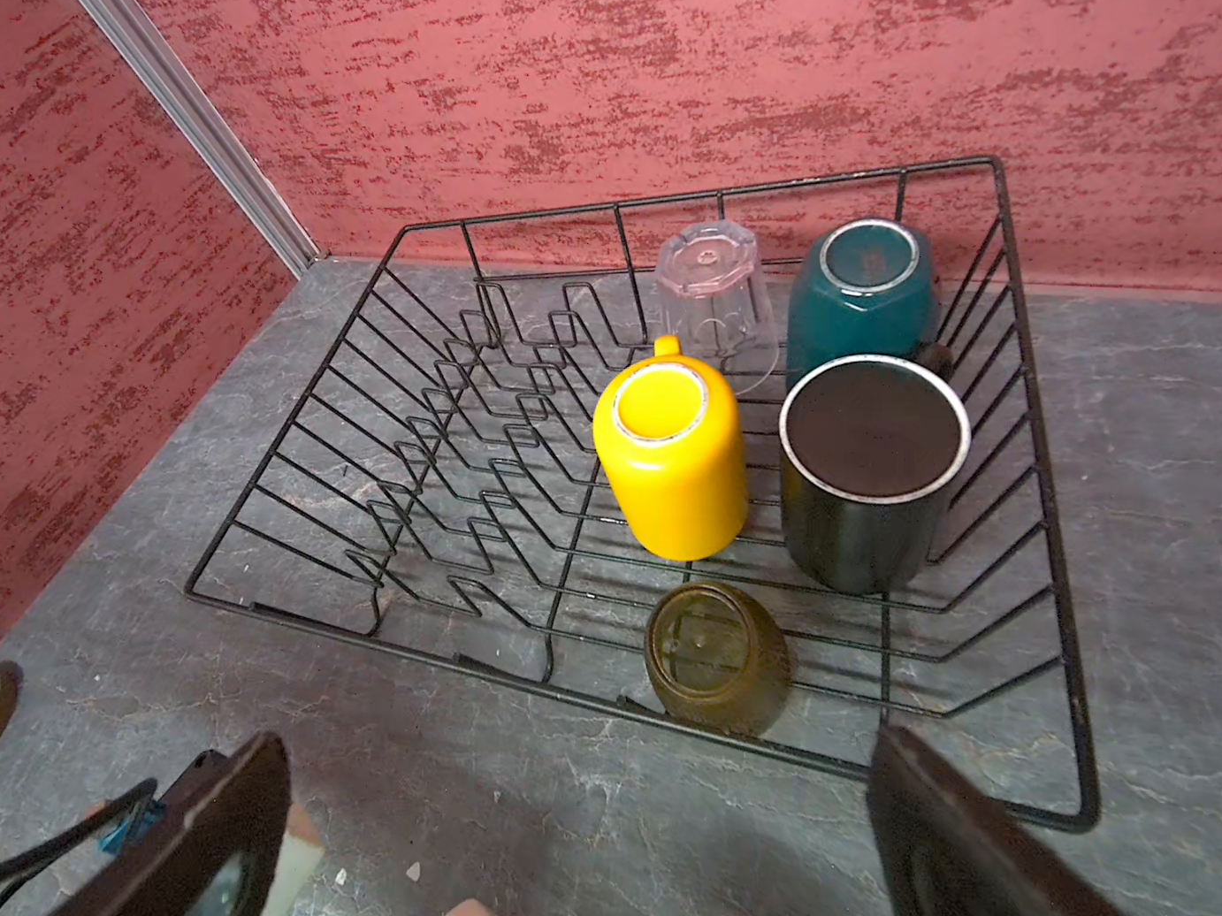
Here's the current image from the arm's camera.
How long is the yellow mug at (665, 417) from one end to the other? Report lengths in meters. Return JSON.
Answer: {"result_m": 0.116}
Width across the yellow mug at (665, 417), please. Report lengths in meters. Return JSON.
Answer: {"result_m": 0.073}
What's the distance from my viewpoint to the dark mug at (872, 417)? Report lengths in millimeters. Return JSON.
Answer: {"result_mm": 280}
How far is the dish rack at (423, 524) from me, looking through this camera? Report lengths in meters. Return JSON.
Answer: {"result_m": 0.488}
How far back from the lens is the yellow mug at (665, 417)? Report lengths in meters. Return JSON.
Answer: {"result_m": 0.313}
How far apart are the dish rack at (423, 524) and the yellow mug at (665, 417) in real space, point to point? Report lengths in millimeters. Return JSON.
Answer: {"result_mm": 256}
